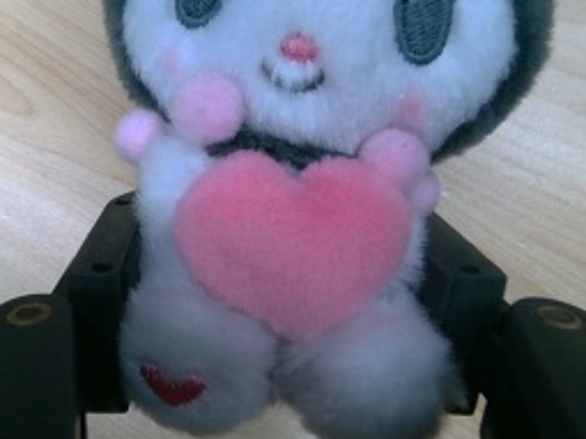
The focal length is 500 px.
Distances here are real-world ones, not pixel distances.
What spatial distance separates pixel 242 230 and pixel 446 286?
0.108 feet

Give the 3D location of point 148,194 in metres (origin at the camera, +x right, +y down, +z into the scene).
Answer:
(-0.025, -0.004, 0.082)

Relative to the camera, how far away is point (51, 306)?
6.9cm

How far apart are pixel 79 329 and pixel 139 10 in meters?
0.051

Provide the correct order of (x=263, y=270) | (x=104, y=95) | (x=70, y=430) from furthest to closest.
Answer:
1. (x=104, y=95)
2. (x=263, y=270)
3. (x=70, y=430)

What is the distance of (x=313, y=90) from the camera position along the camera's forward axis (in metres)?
0.076

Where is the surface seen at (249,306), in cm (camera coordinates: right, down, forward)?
(-0.7, 1.3, 7.4)

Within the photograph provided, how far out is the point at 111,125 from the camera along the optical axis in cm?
16.0

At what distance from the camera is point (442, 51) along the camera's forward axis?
7.7 cm

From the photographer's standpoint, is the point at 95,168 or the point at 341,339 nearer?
the point at 341,339

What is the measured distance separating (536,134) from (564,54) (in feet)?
0.088

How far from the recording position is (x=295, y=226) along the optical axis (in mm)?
73

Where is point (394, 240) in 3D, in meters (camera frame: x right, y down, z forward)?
(0.015, 0.003, 0.077)

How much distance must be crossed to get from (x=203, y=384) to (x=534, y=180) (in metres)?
0.138

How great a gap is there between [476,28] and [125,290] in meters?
0.066

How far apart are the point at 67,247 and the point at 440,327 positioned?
0.414 feet

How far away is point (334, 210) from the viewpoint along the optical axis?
7.4 cm

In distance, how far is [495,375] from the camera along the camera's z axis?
0.252 ft

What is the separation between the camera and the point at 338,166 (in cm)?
7.7

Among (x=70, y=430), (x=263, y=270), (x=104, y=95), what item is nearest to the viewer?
(x=70, y=430)

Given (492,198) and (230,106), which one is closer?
(230,106)

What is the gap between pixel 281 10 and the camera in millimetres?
73
